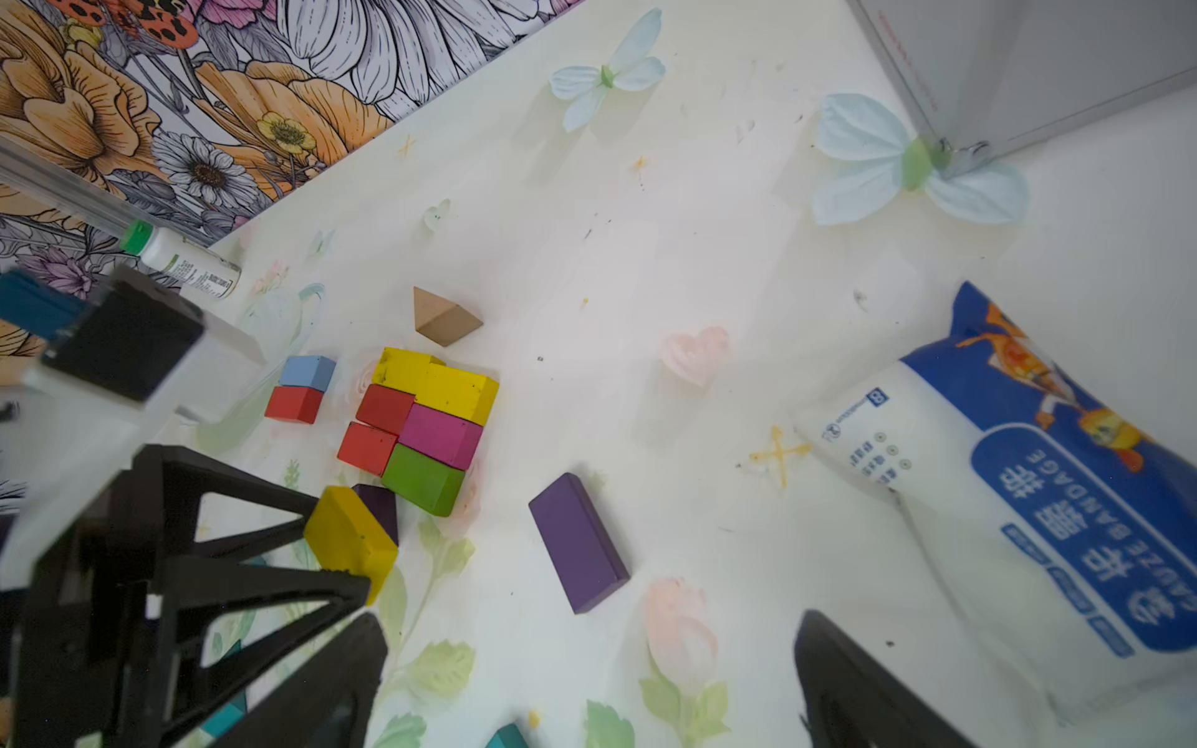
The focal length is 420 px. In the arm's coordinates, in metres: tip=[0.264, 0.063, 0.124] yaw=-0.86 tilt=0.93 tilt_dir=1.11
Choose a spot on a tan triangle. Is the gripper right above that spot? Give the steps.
Tan triangle: at (446, 316)
Going straight down, the gripper lands at: (709, 599)
Gap right in the image ≈ -0.166 m
Gap up in the image ≈ 0.168 m
Image right, in the arm's axes = (cos(yaw), sin(yaw)) = (cos(-0.86), sin(-0.86)) = (0.652, -0.758)
Image up, in the arm's axes = (-sin(yaw), cos(yaw)) = (0.758, 0.652)
Move = gap right × image right + gap up × image up = -0.166 × (0.652, -0.758) + 0.168 × (0.758, 0.652) = (0.019, 0.235) m
New position = tip + move = (0.264, 0.063) + (0.019, 0.235) = (0.283, 0.298) m
Length of the move = √(0.019² + 0.235²) = 0.236 m
Lined up (within 0.02 m)? 0.236 ≥ 0.02, so no
